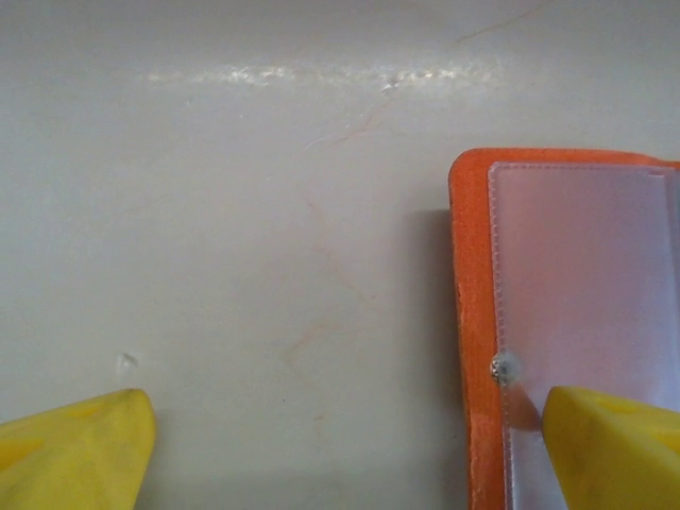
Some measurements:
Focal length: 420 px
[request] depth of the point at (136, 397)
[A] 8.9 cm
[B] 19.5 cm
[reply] [A] 8.9 cm
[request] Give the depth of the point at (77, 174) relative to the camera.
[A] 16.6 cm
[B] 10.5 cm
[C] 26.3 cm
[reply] [B] 10.5 cm
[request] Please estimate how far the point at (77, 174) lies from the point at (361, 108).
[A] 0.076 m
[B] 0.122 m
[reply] [A] 0.076 m
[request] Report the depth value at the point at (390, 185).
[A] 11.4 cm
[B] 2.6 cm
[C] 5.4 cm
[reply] [A] 11.4 cm
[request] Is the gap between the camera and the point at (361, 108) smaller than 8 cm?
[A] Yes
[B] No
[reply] [B] No
